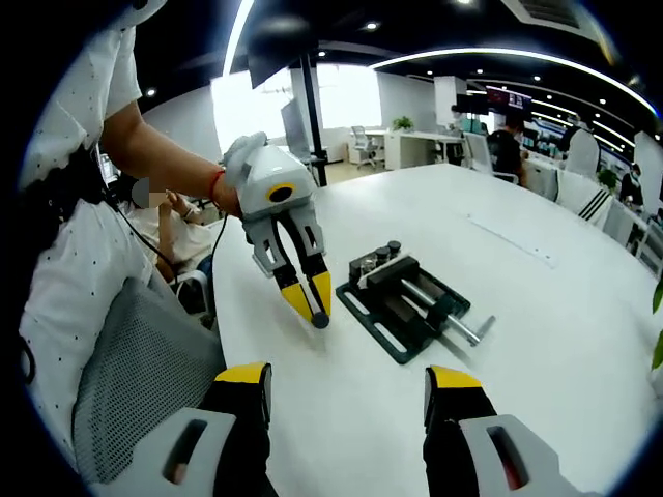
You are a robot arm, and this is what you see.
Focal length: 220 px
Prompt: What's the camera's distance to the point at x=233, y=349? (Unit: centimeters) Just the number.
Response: 25.4

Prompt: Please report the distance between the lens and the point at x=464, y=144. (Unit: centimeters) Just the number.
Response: 342.0

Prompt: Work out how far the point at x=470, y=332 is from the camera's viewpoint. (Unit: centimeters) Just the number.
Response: 19.9

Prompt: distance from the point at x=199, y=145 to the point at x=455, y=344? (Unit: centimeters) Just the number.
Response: 451.8

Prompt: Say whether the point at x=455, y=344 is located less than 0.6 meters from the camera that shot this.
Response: yes

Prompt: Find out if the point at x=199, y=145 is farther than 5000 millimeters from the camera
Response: no

